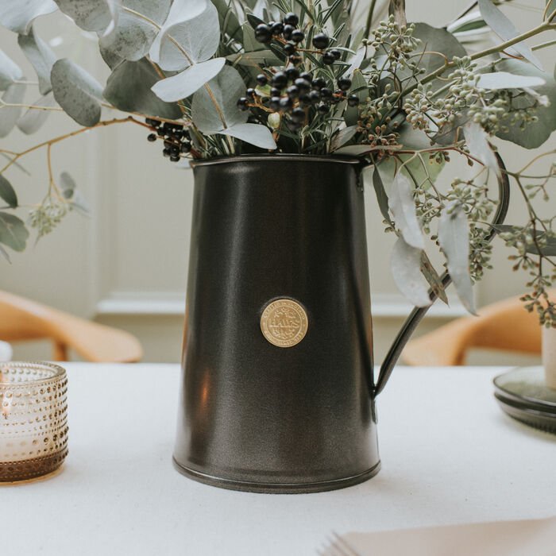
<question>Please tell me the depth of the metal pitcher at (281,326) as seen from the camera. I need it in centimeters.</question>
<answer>Looks like 69.1 cm.</answer>
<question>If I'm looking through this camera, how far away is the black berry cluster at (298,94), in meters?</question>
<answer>Close to 0.605 m.</answer>
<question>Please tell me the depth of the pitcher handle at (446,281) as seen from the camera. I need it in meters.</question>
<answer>I'd estimate 0.680 m.</answer>
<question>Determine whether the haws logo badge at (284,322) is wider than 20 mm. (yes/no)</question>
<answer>yes</answer>
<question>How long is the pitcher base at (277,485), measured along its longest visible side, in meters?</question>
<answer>It measures roughly 0.134 m.</answer>
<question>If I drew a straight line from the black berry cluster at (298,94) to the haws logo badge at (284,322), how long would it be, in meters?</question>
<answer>Around 0.161 m.</answer>
